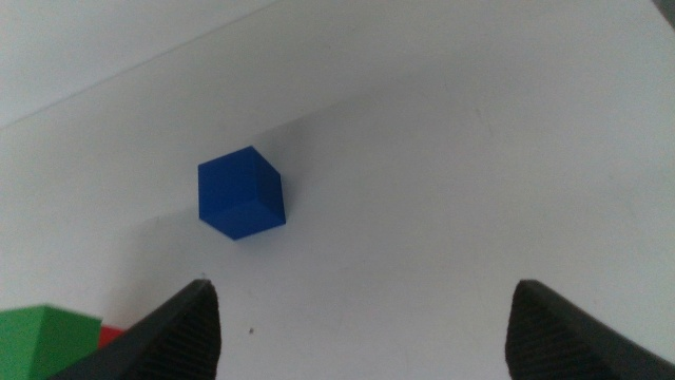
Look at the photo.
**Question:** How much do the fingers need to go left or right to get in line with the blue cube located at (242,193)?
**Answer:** Probably 0.082m to the left.

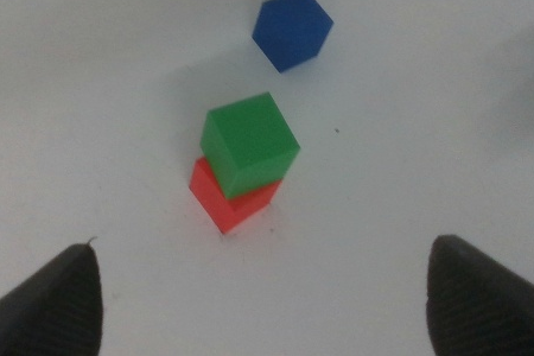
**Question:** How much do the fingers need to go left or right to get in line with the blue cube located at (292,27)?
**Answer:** Probably 0.042m to the right.

